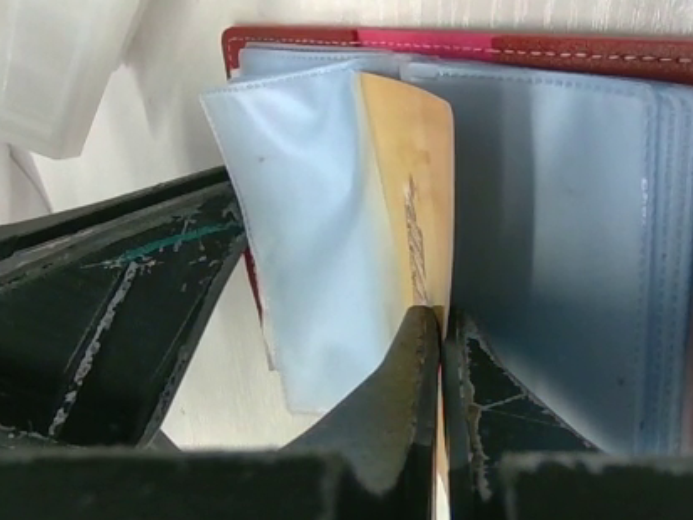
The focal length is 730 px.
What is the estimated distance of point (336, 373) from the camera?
0.655 feet

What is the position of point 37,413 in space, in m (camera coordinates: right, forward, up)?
(-0.077, 0.199, -0.039)

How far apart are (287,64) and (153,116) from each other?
0.102 m

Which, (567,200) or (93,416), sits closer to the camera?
(567,200)

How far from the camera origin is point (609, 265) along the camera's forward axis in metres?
0.120

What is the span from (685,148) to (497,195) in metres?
0.042

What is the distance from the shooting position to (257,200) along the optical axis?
194 mm

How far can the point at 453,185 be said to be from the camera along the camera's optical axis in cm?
14.9

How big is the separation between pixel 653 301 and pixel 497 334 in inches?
1.58

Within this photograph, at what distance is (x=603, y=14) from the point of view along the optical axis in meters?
0.111

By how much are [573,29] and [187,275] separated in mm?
126

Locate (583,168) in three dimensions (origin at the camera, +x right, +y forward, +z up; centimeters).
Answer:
(4.0, 11.9, 1.6)

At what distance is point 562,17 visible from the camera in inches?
4.64

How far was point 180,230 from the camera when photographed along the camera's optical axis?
201mm

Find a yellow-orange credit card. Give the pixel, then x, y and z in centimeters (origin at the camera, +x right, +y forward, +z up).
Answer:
(411,193), at (1.4, 14.9, 1.4)

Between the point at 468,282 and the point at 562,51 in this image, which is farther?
the point at 468,282

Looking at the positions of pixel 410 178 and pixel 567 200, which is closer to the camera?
pixel 567 200

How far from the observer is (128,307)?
0.202 meters
